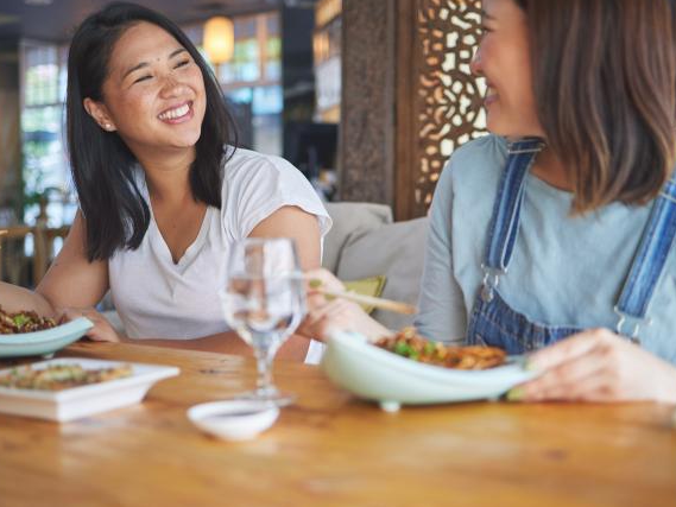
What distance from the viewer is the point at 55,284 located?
2.44m

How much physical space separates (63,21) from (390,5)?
817 cm

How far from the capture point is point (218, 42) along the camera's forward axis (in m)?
8.48

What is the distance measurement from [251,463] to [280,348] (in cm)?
117

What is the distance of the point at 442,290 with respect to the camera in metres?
1.76

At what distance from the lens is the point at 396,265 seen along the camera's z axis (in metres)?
3.54

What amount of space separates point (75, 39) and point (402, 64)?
185cm

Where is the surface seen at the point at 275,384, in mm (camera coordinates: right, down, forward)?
(-92, 190, 1341)

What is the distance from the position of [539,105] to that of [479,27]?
2.27 m

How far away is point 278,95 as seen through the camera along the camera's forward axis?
11.1 m

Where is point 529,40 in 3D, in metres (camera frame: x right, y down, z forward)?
(0.31, -0.35, 1.51)

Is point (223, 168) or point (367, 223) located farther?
point (367, 223)

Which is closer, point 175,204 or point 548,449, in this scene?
point 548,449

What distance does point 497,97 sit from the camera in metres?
1.59

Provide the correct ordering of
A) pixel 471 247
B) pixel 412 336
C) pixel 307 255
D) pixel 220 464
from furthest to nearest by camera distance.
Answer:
pixel 307 255 → pixel 471 247 → pixel 412 336 → pixel 220 464

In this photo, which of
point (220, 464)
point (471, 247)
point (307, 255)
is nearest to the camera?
point (220, 464)

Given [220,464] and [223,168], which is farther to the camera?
[223,168]

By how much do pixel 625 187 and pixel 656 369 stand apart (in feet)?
1.32

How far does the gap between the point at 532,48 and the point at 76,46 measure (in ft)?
4.60

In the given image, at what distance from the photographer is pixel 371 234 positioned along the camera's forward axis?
3738 mm

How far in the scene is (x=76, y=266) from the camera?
245cm

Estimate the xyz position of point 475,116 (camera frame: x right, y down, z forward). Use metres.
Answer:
(0.57, -0.57, 3.82)

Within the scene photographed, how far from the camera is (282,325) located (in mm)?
1066
